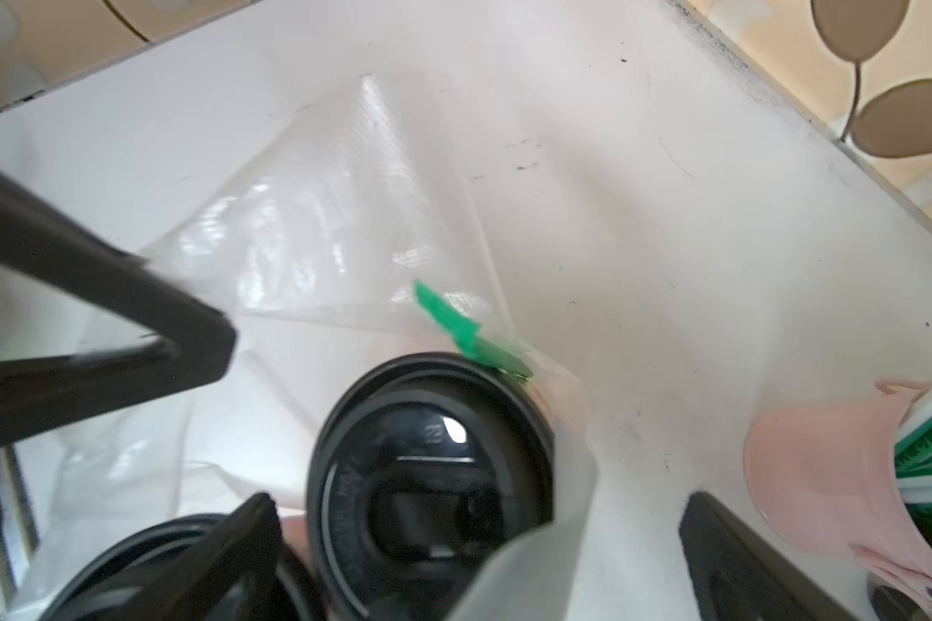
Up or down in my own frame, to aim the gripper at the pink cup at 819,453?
Move down.
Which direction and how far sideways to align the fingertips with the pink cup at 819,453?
Roughly 0.196 m right.
